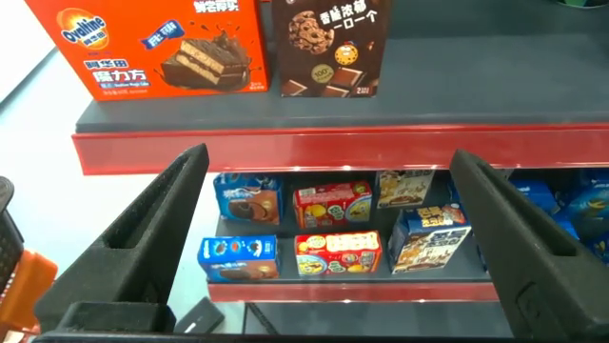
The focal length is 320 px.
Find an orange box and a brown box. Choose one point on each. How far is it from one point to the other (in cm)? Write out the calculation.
Orange box: at (147, 49), depth ~ 25.2 cm
Brown box: at (330, 31), depth ~ 23.1 cm
Difference across the image ~ 14.6 cm
Depth difference = 25.2 - 23.1 = 2.1 cm
Straight-line distance = sqrt(difference across the image**2 + depth difference**2) = sqrt(14.6**2 + 2.1**2) = 14.8 cm
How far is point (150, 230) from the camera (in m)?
0.084
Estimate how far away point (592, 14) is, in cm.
37.6
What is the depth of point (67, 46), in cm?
25.2
